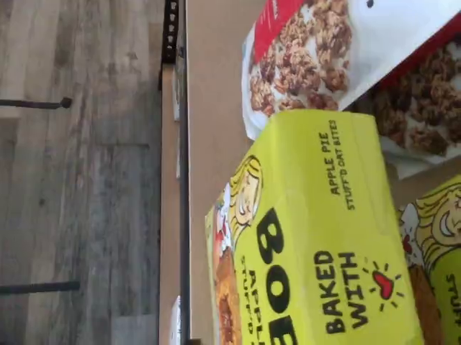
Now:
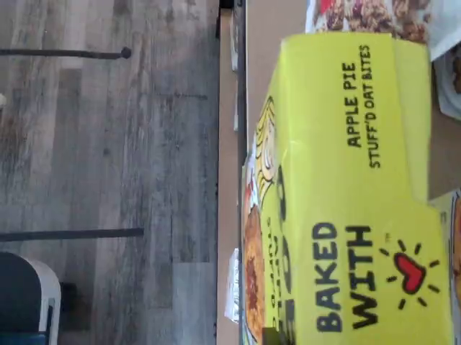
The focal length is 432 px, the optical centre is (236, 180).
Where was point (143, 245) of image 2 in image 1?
[79, 299]
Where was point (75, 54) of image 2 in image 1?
[13, 103]
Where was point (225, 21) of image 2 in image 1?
[167, 75]
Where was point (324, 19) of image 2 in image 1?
[258, 67]
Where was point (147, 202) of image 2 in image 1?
[84, 253]
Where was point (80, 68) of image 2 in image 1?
[17, 117]
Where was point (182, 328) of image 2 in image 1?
out of view
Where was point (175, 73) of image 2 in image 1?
[117, 123]
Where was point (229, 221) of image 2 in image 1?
[171, 270]
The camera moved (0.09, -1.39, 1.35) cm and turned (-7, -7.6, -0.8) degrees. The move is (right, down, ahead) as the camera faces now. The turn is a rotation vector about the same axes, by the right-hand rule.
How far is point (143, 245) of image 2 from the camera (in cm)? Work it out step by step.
In image 1: (79, 299)
Lens distortion: small
With the camera's turn undone = (79, 299) rotated by (7, 7.6, 0.8) degrees = (143, 239)
Disparity in y = 239 - 245 = -6 px, too small to triangulate
Estimated depth ~ 100.8 cm
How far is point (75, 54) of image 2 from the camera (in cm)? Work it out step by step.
In image 1: (13, 103)
Lens distortion: small
With the camera's turn undone = (13, 103) rotated by (7, 7.6, 0.8) degrees = (77, 50)
Disparity in y = 50 - 54 = -4 px, too small to triangulate
Estimated depth ~ 113.5 cm
